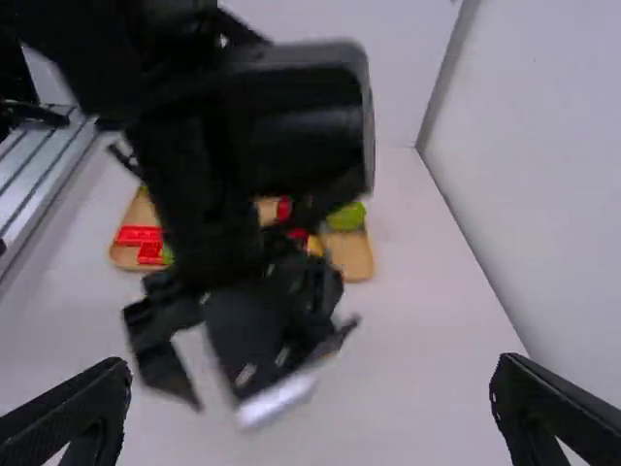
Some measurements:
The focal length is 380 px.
- Depth estimate for the surface at (534, 408), please.
A. 26.8cm
B. 14.4cm
C. 7.8cm
- C.
- Depth estimate for the surface at (70, 263), please.
A. 51.3cm
B. 87.5cm
- A.
- Depth estimate for the surface at (330, 145), please.
A. 16.6cm
B. 8.0cm
- A.
